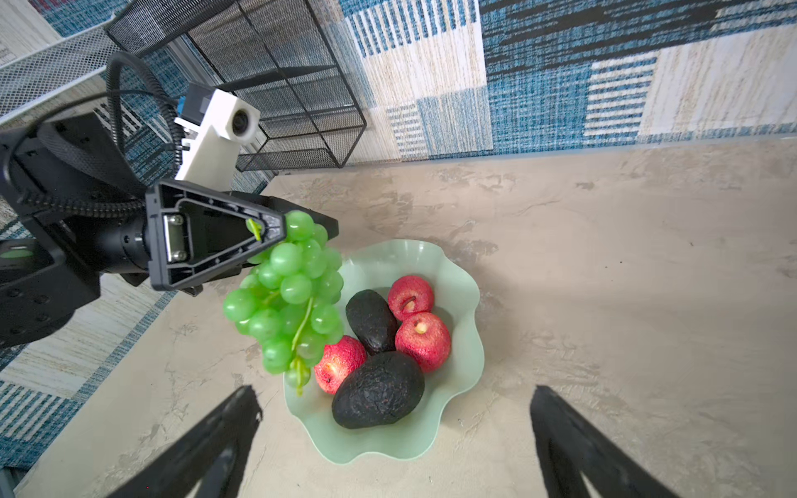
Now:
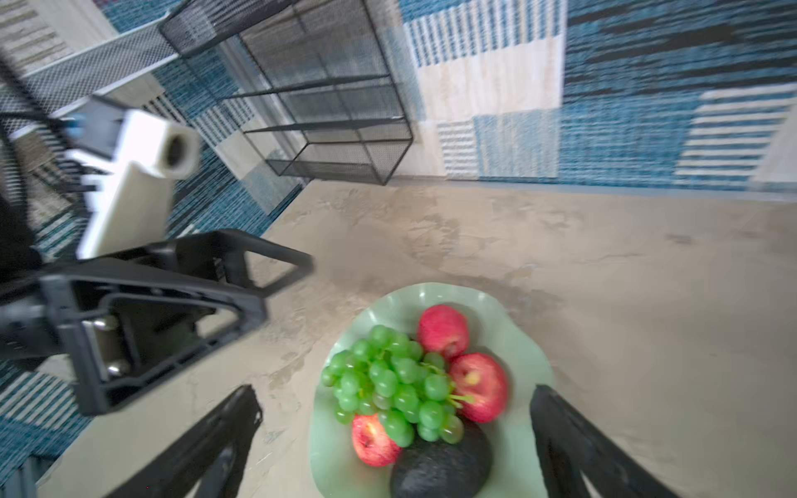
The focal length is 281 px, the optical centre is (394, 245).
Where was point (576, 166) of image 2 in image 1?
[508, 137]
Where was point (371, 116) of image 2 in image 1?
[325, 107]
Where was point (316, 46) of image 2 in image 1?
[266, 43]
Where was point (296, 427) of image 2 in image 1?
[274, 386]
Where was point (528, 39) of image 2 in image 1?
[452, 26]
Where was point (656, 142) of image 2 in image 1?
[565, 109]
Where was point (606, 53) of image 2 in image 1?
[515, 35]
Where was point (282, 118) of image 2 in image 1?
hidden
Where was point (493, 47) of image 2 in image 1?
[425, 36]
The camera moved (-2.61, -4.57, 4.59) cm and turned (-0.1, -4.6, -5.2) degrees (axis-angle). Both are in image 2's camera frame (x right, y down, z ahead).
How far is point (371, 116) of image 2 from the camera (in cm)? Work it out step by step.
Same point in image 1: (325, 107)
Lens distortion: small, but non-square pixels can throw off triangulation
Depth by eye ≈ 54.7 cm
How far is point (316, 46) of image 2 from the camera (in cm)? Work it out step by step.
Same point in image 1: (266, 43)
Lens distortion: small, but non-square pixels can throw off triangulation
Depth by eye ≈ 50.6 cm
